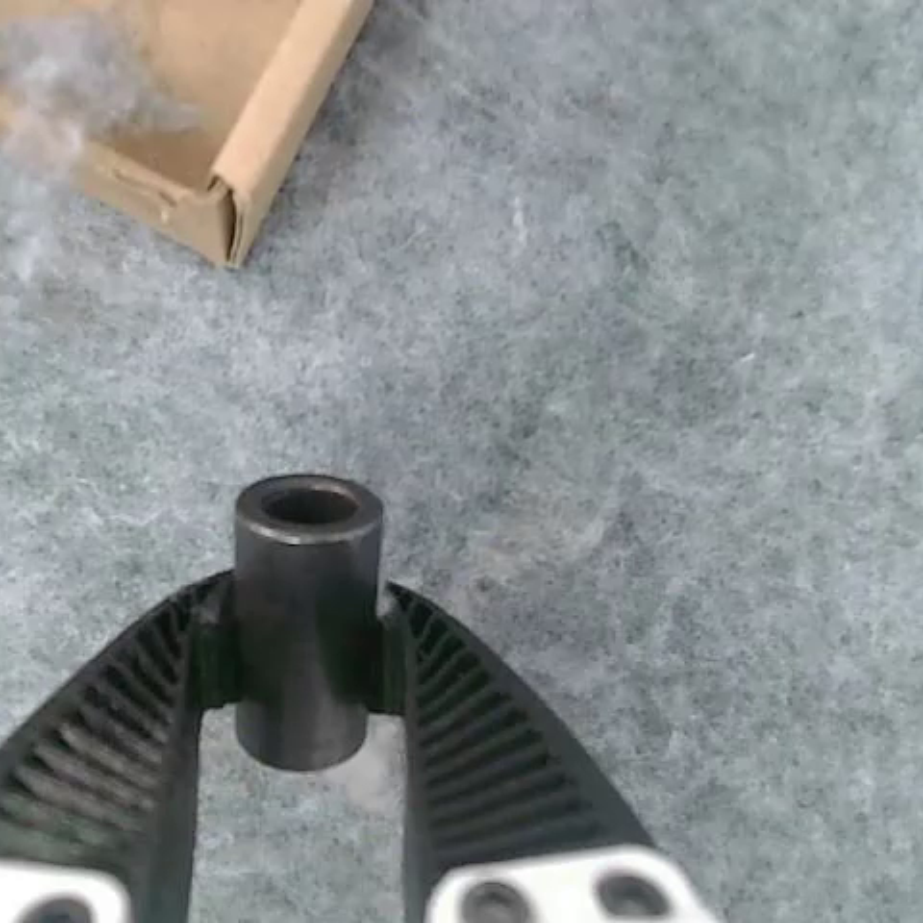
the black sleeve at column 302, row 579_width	2.0 centimeters
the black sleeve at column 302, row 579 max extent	4.1 centimeters
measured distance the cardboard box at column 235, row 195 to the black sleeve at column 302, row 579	5.1 centimeters
